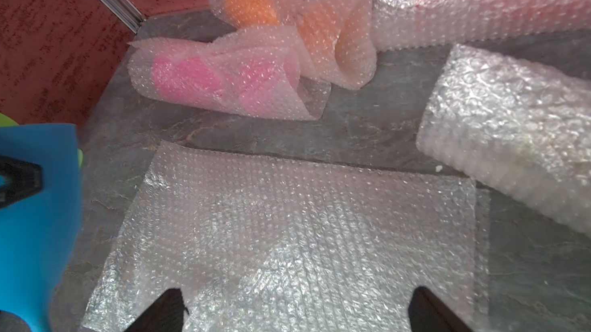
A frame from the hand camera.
Would shifting the pink roll at pixel column 202, row 84 a little to the right in the picture bring it closer to the yellowish roll at pixel column 558, row 175 there?
yes
After a horizontal flip of the image, would the pink roll at pixel column 202, row 84 sit on the left side of the yellowish roll at pixel column 558, row 175?
no
